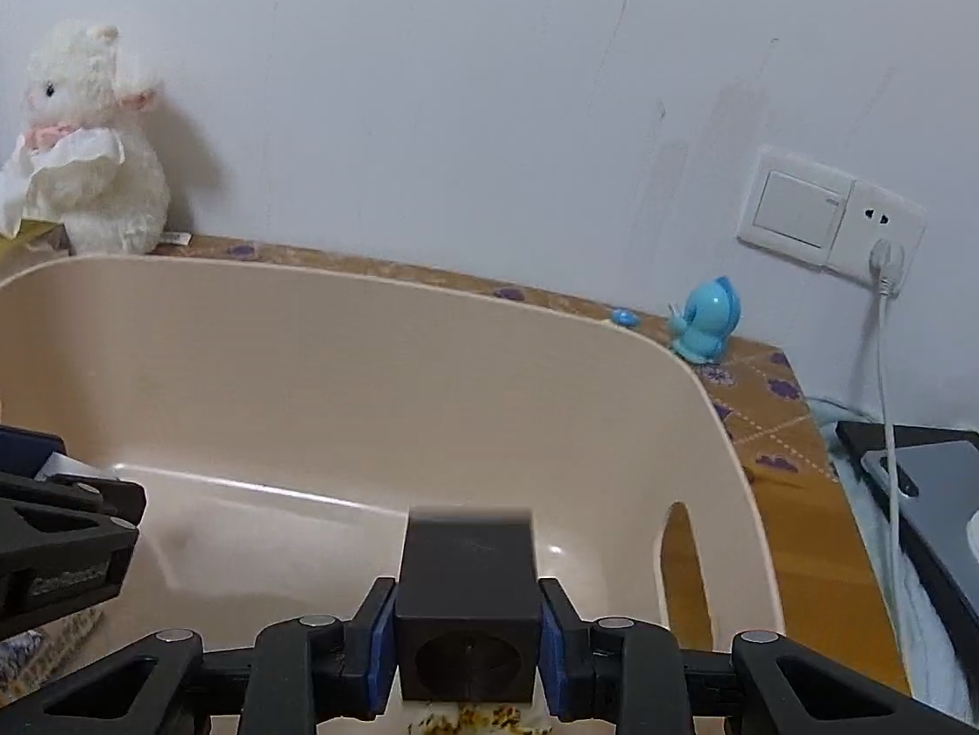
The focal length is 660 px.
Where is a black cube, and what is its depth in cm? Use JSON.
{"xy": [466, 589], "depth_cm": 13.0}
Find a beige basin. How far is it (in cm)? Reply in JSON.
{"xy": [281, 411], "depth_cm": 29.9}
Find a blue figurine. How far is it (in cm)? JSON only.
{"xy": [710, 317], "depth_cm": 48.2}
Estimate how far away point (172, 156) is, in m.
0.546
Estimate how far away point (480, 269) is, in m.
0.577
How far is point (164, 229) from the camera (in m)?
0.594
